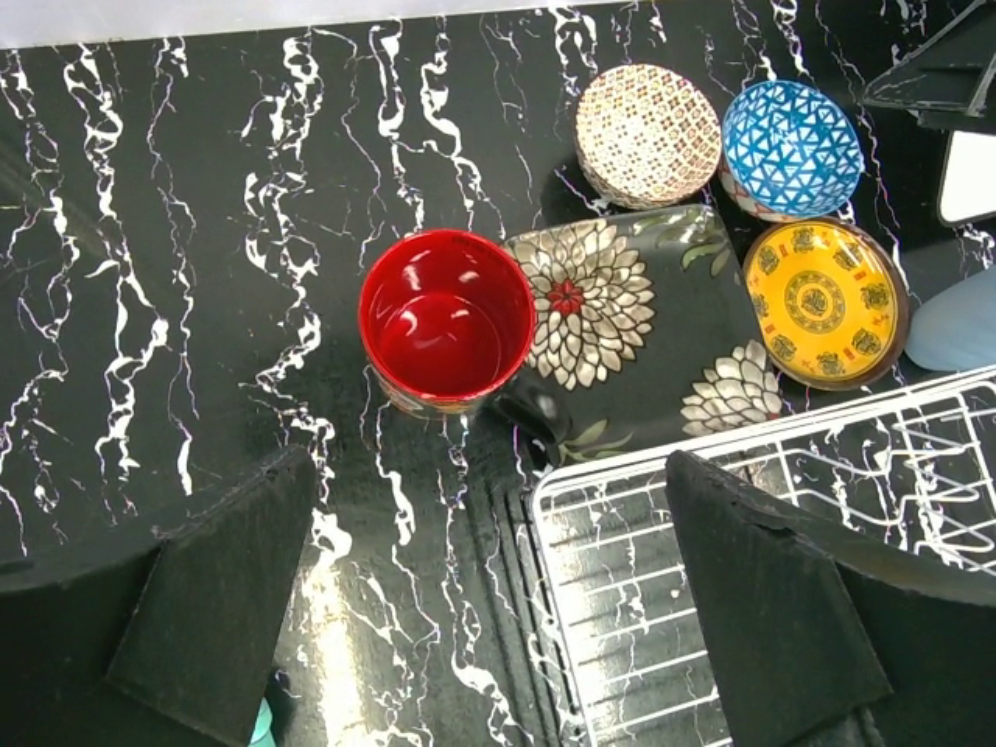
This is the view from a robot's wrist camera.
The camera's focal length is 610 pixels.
**Question:** To spot the beige-brown patterned bowl @ column 648, row 139 near the end of an edge-to-edge sweep of the photo, should the sweep begin at the left or right edge?
**Answer:** left

**Question:** Pushing the patterned dish @ column 648, row 354 from its left side in the image, would it travel toward the middle or the edge of the photo?
**Answer:** the edge

**Question:** Scanning this image right to left, as in Arabic, would you reach the beige-brown patterned bowl @ column 648, row 139 before or after the centre?
**Answer:** before

